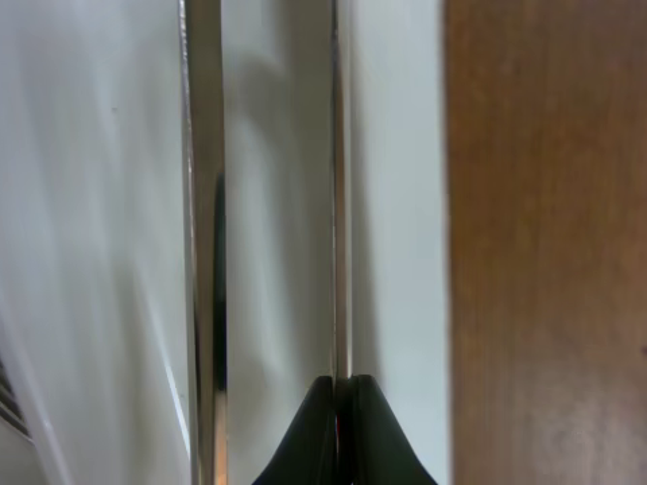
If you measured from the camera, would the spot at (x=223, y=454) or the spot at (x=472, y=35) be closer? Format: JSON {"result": "spot at (x=472, y=35)"}
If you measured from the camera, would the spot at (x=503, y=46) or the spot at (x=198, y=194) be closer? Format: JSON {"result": "spot at (x=503, y=46)"}
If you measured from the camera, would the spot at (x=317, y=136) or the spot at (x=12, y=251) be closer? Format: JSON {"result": "spot at (x=317, y=136)"}
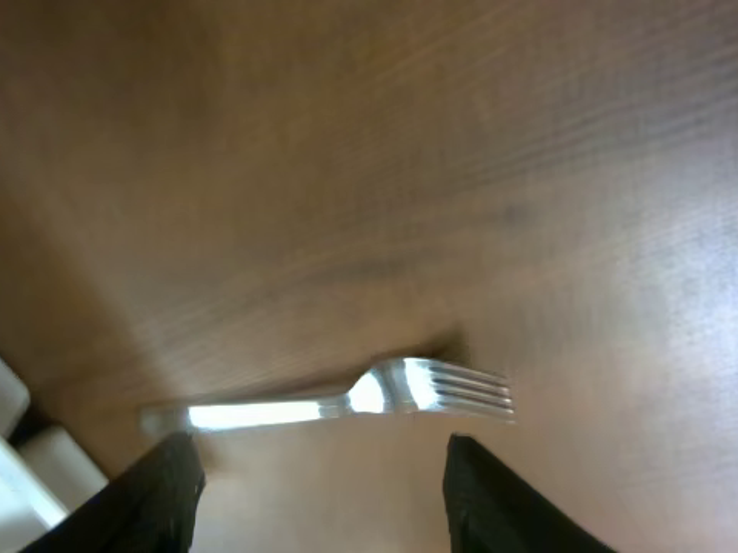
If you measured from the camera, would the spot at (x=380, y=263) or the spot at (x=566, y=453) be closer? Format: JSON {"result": "spot at (x=380, y=263)"}
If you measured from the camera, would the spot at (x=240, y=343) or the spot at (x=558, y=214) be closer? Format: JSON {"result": "spot at (x=558, y=214)"}
